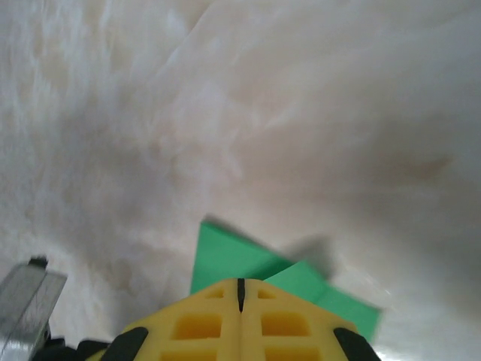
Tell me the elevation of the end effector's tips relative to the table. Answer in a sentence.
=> The tips are 45 millimeters up.
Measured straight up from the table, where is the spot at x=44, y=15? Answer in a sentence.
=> It's 0 millimeters up.
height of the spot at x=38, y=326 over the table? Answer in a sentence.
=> It's 78 millimeters up.
